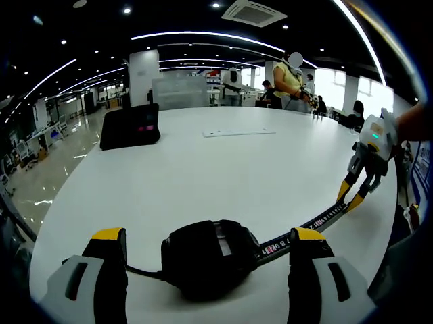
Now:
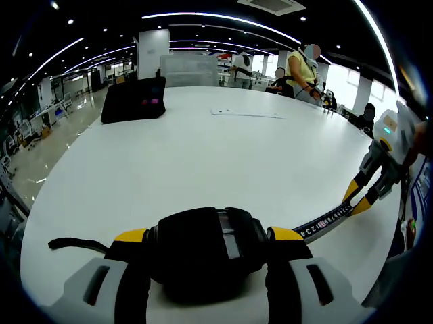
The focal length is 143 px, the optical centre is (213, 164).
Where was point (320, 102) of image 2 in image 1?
[309, 109]
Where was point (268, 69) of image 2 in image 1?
[256, 81]
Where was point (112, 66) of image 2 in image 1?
[105, 88]
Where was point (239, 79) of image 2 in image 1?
[228, 96]
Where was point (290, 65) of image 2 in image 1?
[275, 77]
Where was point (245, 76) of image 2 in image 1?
[234, 93]
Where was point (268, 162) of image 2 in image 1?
[259, 178]
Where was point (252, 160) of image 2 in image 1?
[244, 178]
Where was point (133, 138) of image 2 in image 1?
[133, 164]
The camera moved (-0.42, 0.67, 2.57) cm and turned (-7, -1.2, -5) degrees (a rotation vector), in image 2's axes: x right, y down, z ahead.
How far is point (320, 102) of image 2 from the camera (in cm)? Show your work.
Same point in image 1: (309, 109)
Lens distortion: too large to triangulate
Depth: about 111.0 cm
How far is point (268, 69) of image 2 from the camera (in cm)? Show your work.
Same point in image 1: (256, 81)
Lens distortion: too large to triangulate
Depth: about 495.2 cm
